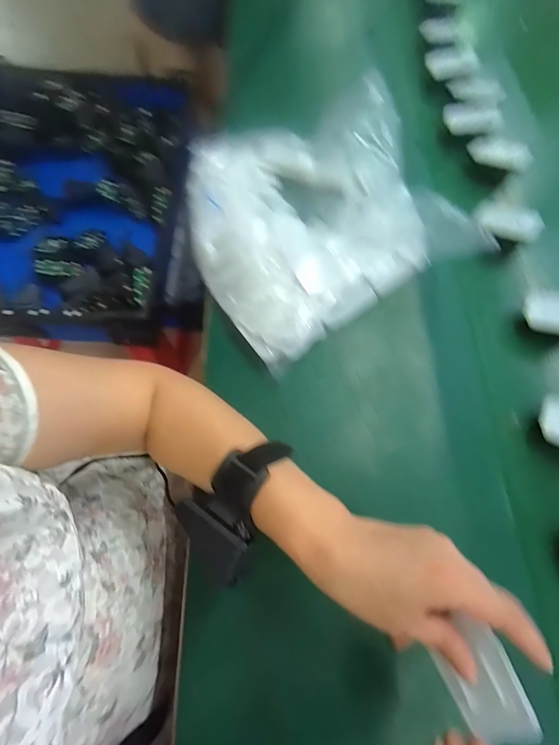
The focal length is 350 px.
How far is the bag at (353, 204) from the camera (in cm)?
41.4
